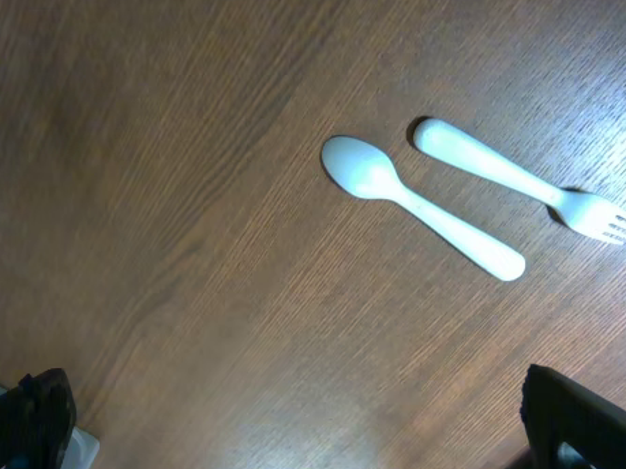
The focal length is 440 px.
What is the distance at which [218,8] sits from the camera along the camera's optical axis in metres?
0.27

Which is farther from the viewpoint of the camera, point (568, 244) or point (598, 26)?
point (568, 244)

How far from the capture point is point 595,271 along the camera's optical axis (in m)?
0.31

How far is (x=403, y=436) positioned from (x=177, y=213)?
0.26 metres

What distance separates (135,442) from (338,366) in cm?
20.4

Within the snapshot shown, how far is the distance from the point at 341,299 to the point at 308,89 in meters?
0.15

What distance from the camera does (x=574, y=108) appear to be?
10.89 inches

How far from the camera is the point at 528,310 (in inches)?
12.79

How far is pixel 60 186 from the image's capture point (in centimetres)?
31.0

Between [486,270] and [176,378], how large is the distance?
0.26 metres

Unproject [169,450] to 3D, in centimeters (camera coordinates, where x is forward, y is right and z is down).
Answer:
(39.2, -13.0, 19.6)

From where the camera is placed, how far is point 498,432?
365 mm

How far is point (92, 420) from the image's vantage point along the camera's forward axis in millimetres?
385

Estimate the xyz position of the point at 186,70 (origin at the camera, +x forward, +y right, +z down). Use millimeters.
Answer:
(278, -82, -105)

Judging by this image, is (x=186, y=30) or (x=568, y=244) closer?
(x=186, y=30)

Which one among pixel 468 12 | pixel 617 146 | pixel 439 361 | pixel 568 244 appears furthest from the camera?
pixel 439 361

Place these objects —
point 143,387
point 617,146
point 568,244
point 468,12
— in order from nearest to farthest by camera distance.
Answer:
point 468,12, point 617,146, point 568,244, point 143,387

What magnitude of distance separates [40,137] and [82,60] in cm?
6.4

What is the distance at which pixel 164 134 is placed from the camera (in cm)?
29.3

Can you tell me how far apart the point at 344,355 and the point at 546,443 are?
263 mm

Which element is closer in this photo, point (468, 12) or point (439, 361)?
point (468, 12)

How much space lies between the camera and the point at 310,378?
1.166 ft

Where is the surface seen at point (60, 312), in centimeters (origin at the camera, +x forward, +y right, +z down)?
(34.7, -20.5, 6.4)
